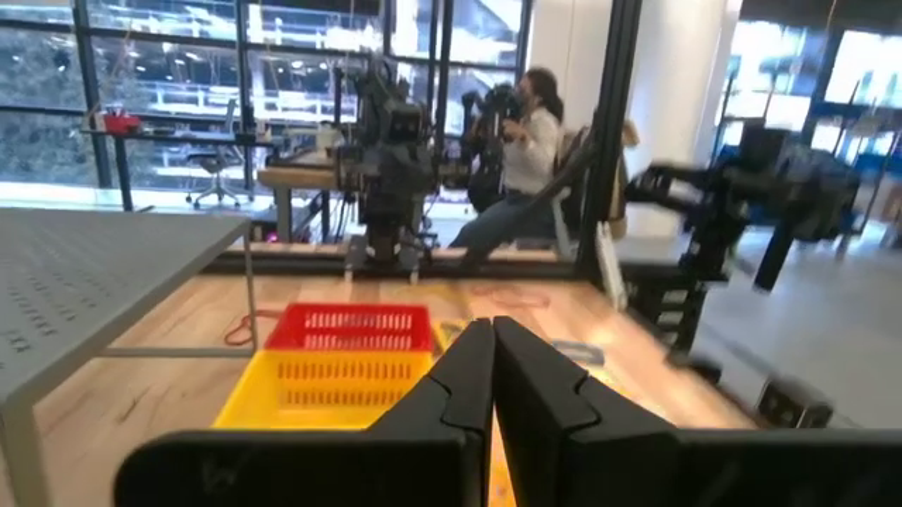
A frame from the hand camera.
Q: my fingertips and the yellow basket at [305, 389], less than 14 cm apart?
A: no
Q: What forward distance along the gripper's axis separates the fingertips from the red basket at [317, 326]?
A: approx. 35.6 cm
Q: Where does the red basket at [317, 326] sit laterally compared with the fingertips?
A: left: 16.4 cm
